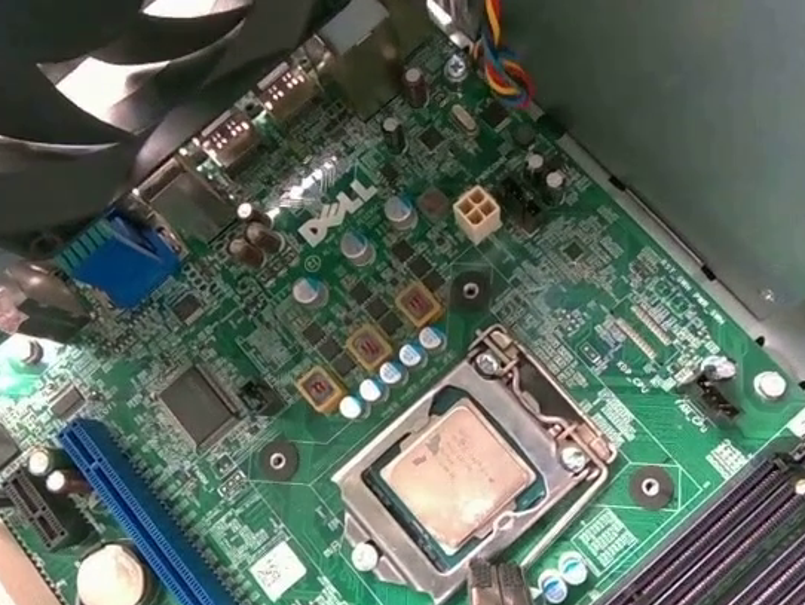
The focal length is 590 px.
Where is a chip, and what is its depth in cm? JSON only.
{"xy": [195, 402], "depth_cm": 17.2}
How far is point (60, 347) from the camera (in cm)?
17.9
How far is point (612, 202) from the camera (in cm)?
17.2
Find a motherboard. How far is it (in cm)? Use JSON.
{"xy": [429, 360], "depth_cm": 16.8}
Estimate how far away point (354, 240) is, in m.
0.167
